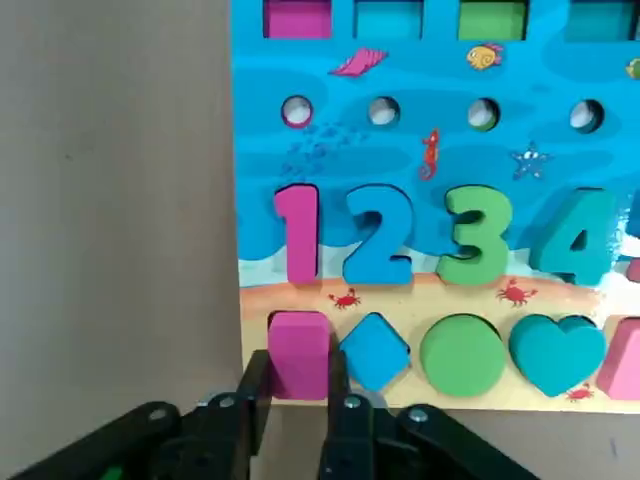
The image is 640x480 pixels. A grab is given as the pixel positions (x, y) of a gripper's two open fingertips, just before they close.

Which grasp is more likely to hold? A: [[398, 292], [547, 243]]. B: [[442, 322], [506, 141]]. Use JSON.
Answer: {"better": "B", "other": "blocked"}

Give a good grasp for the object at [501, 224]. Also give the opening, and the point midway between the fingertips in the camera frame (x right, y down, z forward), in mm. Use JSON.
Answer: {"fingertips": [[443, 333], [510, 128]], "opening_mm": 85, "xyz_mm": [61, -3, 153]}

